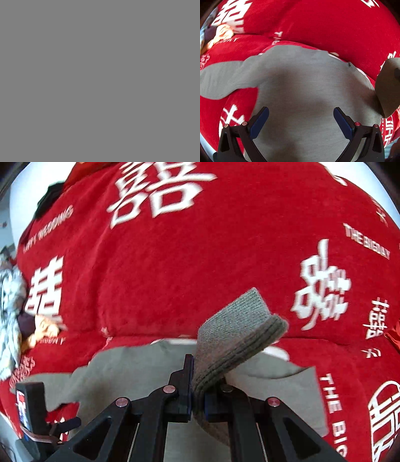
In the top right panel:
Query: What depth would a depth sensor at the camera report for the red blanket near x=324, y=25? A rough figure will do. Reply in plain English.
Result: The camera is separated from the red blanket near x=324, y=25 by 18 cm.
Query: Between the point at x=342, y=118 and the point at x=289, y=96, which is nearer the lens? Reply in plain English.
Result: When the point at x=289, y=96 and the point at x=342, y=118 are compared by distance to the camera, the closer is the point at x=342, y=118.
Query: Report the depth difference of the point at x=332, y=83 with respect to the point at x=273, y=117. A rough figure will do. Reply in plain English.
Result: Behind the point at x=273, y=117, at a greater camera distance, sits the point at x=332, y=83, by 6 cm.
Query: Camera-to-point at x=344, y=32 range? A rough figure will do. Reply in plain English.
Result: Looking through the camera, the point at x=344, y=32 is about 18 cm away.
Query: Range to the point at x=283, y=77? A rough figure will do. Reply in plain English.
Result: Measured from the camera, the point at x=283, y=77 is 15 cm away.
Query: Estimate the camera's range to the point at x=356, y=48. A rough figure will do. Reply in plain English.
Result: The camera is separated from the point at x=356, y=48 by 21 cm.
